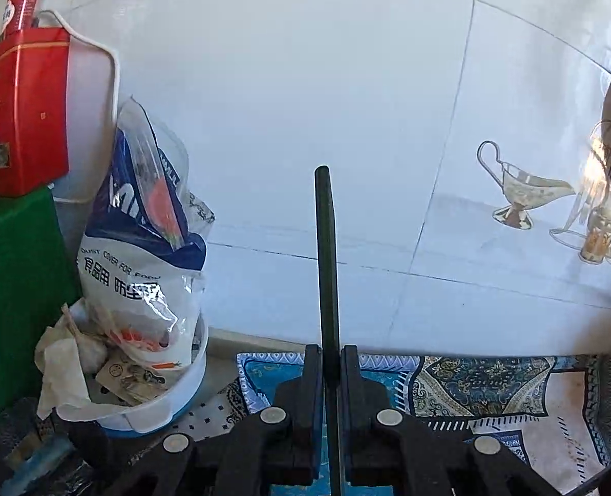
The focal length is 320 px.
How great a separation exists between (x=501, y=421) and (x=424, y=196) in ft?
1.092

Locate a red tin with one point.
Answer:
(23,110)

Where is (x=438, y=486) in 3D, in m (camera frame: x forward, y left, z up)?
(0.048, -0.027, -0.050)

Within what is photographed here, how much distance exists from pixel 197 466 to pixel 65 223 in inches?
16.27

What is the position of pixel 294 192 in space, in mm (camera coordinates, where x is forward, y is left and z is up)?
(303, 11, 54)

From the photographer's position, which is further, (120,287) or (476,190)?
(476,190)

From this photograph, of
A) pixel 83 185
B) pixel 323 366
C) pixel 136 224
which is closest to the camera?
pixel 323 366

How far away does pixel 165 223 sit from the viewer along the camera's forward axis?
0.197 meters

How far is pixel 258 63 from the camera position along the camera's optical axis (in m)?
0.247

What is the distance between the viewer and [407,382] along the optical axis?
385 millimetres

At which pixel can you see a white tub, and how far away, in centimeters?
(153, 407), 23.1 centimeters

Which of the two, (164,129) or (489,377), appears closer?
(164,129)

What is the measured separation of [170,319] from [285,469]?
0.726ft

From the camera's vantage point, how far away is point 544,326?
33.6cm

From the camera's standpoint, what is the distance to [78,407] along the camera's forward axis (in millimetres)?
200

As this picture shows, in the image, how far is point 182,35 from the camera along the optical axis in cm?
23.6

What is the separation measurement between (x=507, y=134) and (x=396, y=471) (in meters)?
0.300

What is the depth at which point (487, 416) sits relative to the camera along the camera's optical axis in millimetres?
341

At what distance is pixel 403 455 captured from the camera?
5.9 cm
